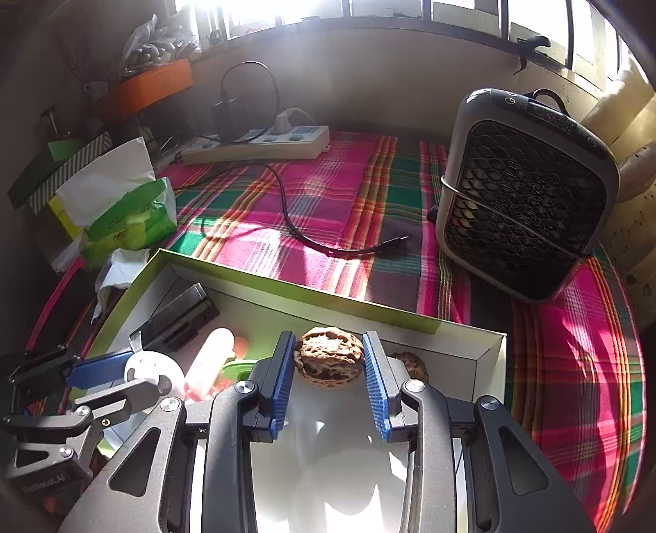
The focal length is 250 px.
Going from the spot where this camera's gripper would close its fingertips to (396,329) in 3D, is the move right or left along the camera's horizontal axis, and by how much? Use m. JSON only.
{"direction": "right", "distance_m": 0.037}

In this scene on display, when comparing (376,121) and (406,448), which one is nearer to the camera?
(406,448)

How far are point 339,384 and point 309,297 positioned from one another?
2.04 inches

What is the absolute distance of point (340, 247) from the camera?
7.88 inches

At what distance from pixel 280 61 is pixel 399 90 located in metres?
0.234

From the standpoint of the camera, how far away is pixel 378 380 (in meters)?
0.084

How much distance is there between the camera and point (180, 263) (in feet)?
0.556

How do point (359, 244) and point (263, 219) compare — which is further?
point (263, 219)

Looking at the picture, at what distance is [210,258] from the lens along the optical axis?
0.669ft

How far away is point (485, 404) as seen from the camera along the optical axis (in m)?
0.063

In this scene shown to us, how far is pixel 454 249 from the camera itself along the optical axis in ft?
0.533

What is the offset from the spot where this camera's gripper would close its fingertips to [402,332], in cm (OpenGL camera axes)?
(4.1, 0.5, -0.4)

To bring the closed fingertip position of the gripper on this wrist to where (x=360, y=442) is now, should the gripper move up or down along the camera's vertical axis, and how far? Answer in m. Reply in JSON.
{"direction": "down", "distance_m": 0.051}

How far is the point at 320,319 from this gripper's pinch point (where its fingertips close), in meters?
0.025

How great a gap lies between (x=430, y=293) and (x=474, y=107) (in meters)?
0.125

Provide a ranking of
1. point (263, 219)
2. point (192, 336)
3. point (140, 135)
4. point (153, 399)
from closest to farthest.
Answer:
point (153, 399), point (192, 336), point (263, 219), point (140, 135)

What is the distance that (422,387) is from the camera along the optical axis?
0.076 metres

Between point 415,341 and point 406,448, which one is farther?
point 415,341

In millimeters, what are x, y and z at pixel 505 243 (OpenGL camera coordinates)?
(115, 20, -130)

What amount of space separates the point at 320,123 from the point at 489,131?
404 millimetres

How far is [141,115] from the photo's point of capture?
33.7 cm

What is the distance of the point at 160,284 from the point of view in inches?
6.92

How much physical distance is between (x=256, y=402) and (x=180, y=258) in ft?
0.438

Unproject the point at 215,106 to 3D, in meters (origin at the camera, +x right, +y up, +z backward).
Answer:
(-0.169, 0.260, -0.298)

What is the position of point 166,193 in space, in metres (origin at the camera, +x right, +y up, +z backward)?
(-0.169, 0.087, -0.220)

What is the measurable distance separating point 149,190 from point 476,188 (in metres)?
0.307

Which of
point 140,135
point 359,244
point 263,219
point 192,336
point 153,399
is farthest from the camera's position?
point 140,135
